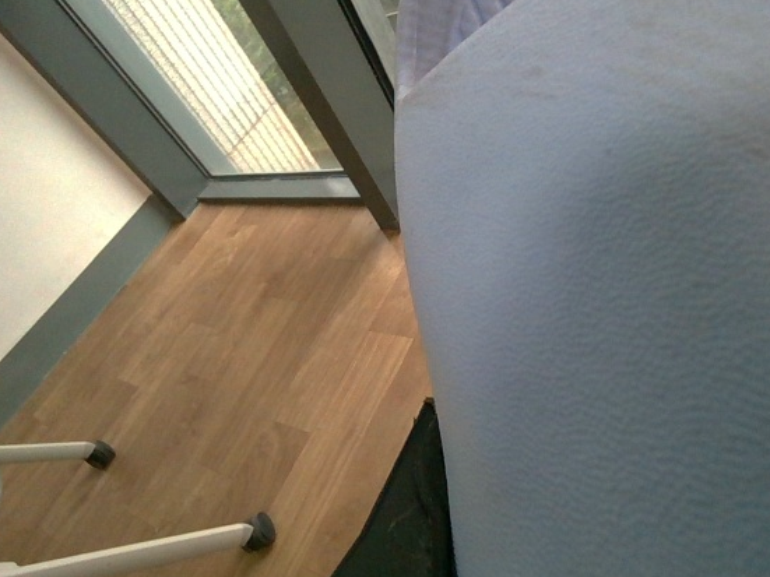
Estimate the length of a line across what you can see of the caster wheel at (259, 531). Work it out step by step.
Real size ≈ 5.0 cm
Endpoints: (259, 513), (259, 549)
Size in the image = 549 - 513 = 36 px
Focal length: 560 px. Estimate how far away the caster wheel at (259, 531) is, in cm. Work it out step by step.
Depth = focal length · real size / size in the image = 560 · 5.0 / 36 = 77.8 cm
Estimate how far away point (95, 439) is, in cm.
112.6
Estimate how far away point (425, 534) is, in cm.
6.5
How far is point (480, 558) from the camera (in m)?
0.067
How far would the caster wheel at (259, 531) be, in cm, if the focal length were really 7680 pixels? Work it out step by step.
Depth = focal length · real size / size in the image = 7680 · 5.0 / 36 = 1066.7 cm
